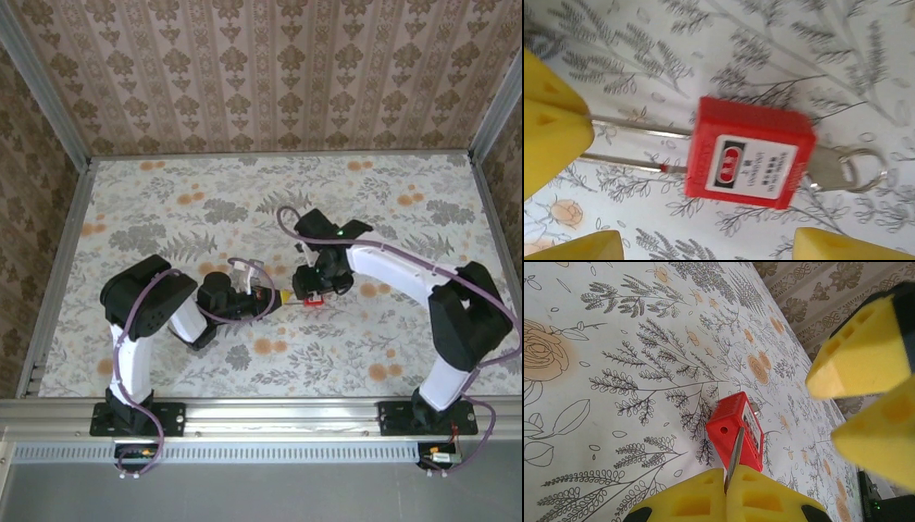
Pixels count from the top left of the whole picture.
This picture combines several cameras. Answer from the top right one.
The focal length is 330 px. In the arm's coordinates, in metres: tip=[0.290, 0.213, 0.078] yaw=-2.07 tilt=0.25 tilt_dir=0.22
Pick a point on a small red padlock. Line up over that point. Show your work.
Small red padlock: pixel (747, 161)
Where the gripper would land: (722, 183)
Error right in the image ≈ 0.009 m
Error up in the image ≈ 0.010 m
Image right, in the arm's axes = (cos(yaw), sin(yaw)) = (cos(-2.07), sin(-2.07)) = (-0.479, -0.878)
Image up, in the arm's axes = (-sin(yaw), cos(yaw)) = (0.878, -0.479)
Move = error right × image right + error up × image up = 0.009 × (-0.479, -0.878) + 0.010 × (0.878, -0.479) = (0.004, -0.013) m
Target = tip + move = (0.290, 0.213) + (0.004, -0.013) = (0.294, 0.200) m
Distance to move = √(0.004² + (-0.013)²) = 0.014 m
Already lined up (within 0.02 m)? 0.014 < 0.02, so yes
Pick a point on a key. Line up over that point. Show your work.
Key: pixel (846, 170)
Where the gripper would land: (722, 183)
Error right in the image ≈ 0.054 m
Error up in the image ≈ -0.003 m
Image right, in the arm's axes = (cos(yaw), sin(yaw)) = (cos(-2.07), sin(-2.07)) = (-0.479, -0.878)
Image up, in the arm's axes = (-sin(yaw), cos(yaw)) = (0.878, -0.479)
Move = error right × image right + error up × image up = 0.054 × (-0.479, -0.878) + (-0.003) × (0.878, -0.479) = (-0.029, -0.046) m
Target = tip + move = (0.290, 0.213) + (-0.029, -0.046) = (0.261, 0.167) m
Distance to move = √((-0.029)² + (-0.046)²) = 0.054 m
Already lined up (within 0.02 m)? 0.054 ≥ 0.02, so no
